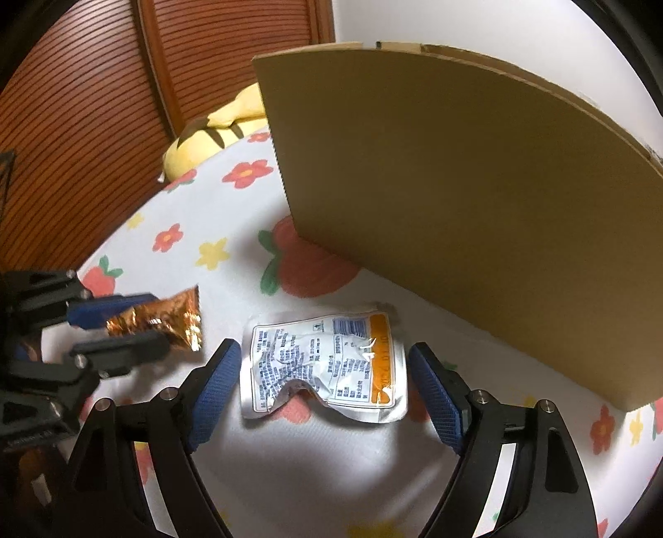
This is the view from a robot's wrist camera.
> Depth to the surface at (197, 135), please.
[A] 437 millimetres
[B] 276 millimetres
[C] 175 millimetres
A
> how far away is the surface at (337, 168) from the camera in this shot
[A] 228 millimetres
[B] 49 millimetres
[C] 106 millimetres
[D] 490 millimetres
C
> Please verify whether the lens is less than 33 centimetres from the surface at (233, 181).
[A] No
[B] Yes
B
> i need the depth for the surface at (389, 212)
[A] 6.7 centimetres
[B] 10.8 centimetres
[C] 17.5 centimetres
B
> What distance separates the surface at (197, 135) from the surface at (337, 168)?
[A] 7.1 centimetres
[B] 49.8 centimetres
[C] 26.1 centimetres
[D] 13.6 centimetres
B
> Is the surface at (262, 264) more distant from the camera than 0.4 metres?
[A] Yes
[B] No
B
